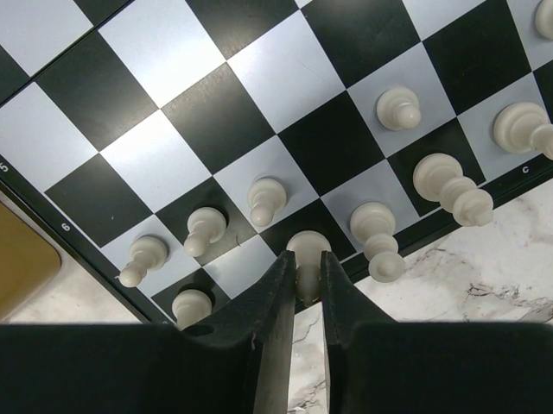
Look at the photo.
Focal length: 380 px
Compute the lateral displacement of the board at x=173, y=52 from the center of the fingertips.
For the board: 0.047 metres left.
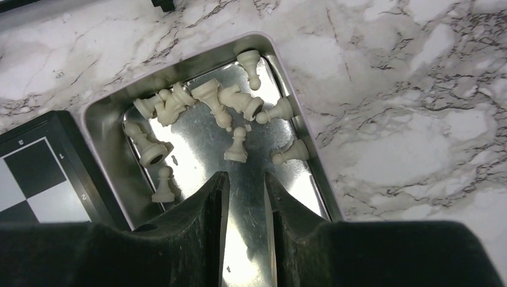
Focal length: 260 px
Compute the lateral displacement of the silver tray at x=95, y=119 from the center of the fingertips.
For the silver tray at x=95, y=119: 0.087 metres left.
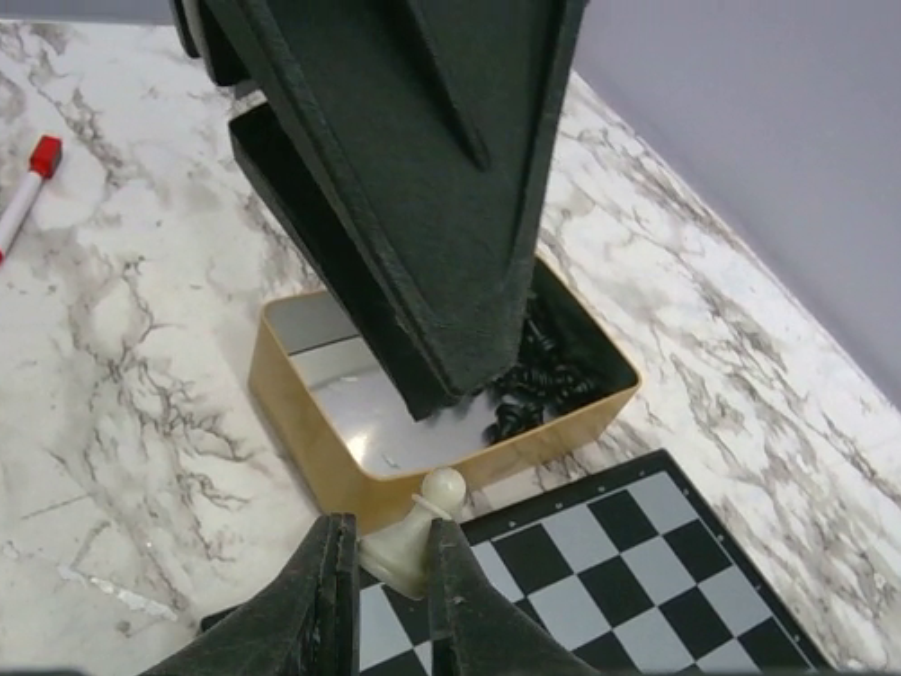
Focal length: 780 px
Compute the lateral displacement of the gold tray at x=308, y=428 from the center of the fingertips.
For the gold tray: 0.049 metres left.
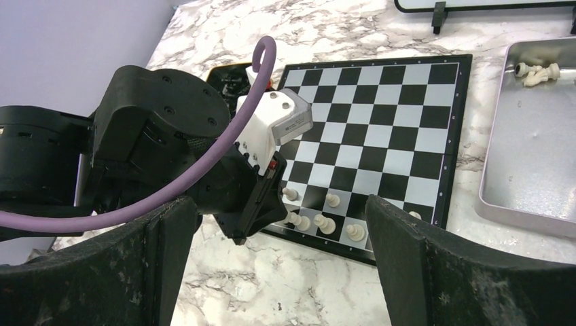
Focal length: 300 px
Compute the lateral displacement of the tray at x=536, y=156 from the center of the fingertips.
For the tray: 0.266 metres right.
